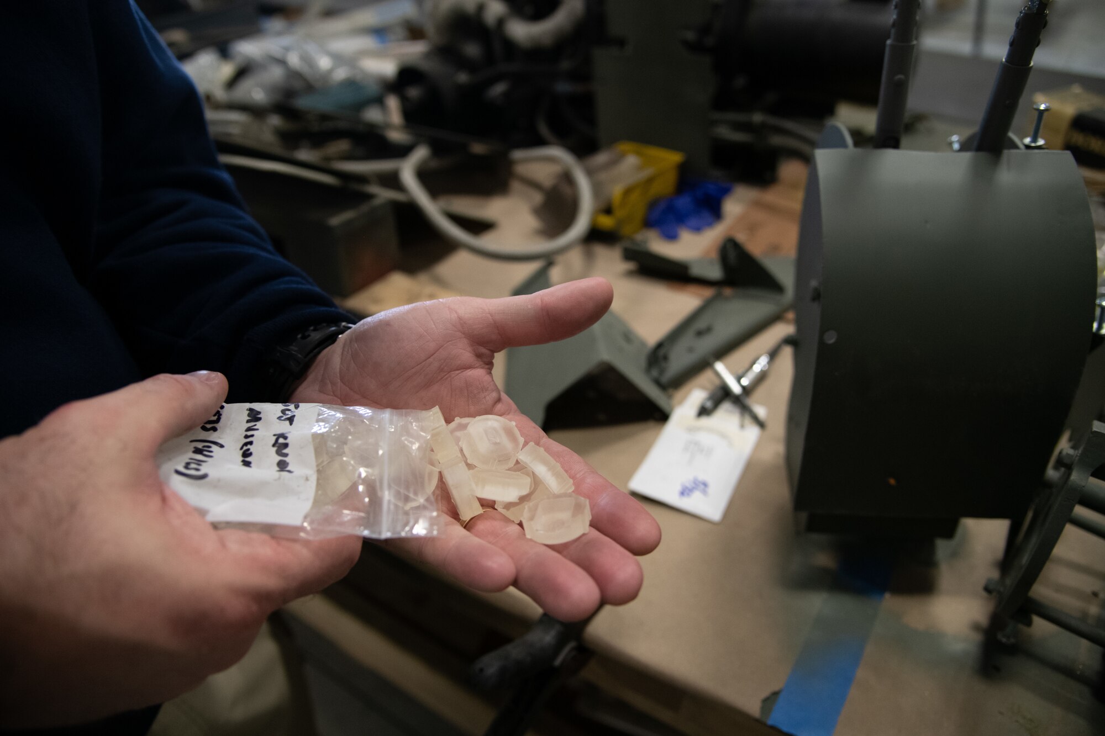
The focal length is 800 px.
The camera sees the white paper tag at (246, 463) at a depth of 32.7 cm.
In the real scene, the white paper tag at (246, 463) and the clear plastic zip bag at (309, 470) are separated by 2.5 cm, point to point.
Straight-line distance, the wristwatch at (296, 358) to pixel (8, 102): 15.9 cm.
